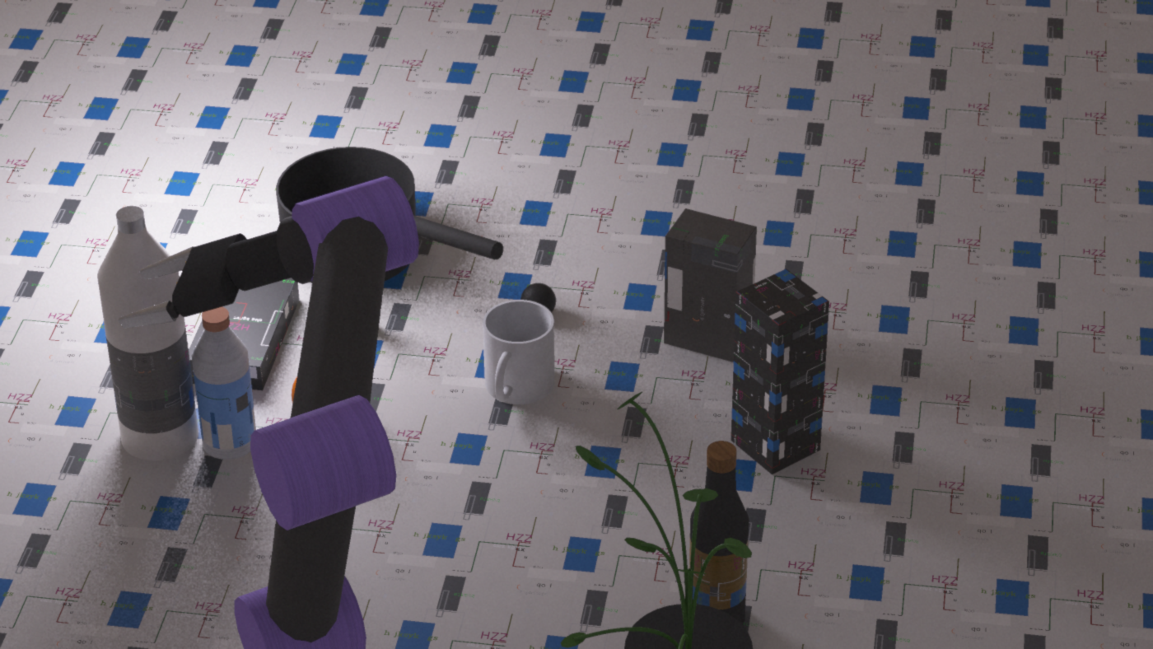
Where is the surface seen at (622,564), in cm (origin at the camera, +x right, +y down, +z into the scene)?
(4.9, 25.8, 293.3)

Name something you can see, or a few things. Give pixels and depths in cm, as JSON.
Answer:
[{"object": "mug", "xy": [519, 352], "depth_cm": 309.8}, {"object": "box", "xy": [779, 371], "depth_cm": 295.5}]

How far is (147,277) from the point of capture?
2.836 metres

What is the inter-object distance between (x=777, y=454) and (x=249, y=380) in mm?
592

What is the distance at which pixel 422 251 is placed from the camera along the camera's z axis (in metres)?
3.381

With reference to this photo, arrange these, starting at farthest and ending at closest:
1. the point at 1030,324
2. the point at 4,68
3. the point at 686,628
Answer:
1. the point at 4,68
2. the point at 1030,324
3. the point at 686,628

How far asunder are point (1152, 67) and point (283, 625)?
1692 mm

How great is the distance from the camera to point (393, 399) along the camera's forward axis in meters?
3.156

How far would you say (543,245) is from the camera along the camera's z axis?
3.389 meters

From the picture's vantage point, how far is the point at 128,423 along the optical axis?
305.2 centimetres

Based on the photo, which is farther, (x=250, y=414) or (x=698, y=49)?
(x=698, y=49)

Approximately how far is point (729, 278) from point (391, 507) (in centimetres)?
47.3

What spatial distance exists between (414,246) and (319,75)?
3.462 ft

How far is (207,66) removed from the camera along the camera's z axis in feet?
12.203

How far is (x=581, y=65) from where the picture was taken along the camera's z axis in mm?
3713

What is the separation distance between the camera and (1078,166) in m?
3.513

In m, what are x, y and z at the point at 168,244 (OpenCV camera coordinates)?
(-0.508, -0.100, 3.398)

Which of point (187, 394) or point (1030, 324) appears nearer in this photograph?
point (187, 394)
